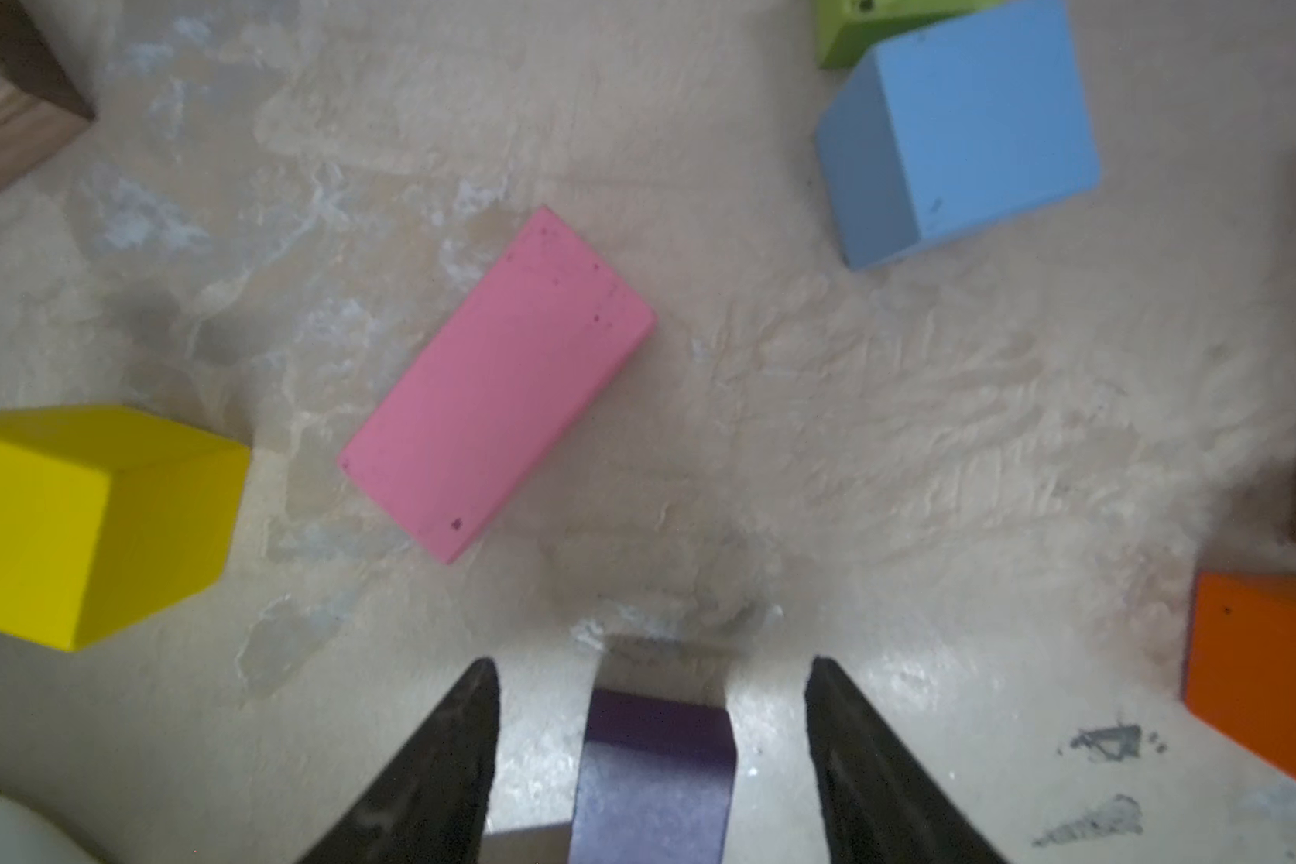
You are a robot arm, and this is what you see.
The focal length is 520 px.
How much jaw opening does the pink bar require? 29 mm
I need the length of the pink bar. 60 mm
